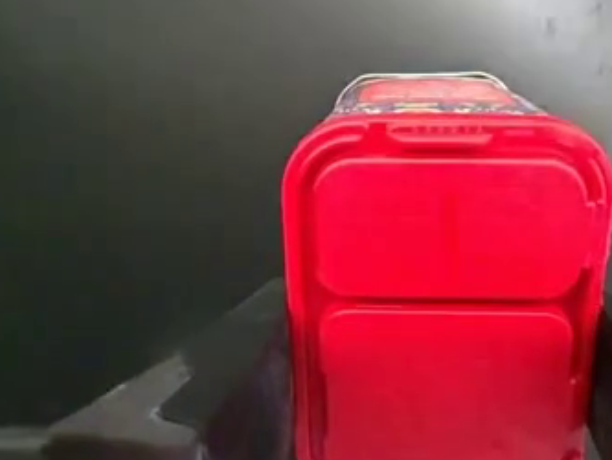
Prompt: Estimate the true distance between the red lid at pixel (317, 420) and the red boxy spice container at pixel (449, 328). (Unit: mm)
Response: 26 millimeters.

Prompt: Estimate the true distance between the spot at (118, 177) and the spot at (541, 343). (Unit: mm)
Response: 263 millimeters.

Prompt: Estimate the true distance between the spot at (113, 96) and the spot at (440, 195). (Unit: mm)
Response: 257 millimeters.

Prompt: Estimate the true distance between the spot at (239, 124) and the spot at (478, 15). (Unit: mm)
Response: 120 millimeters.

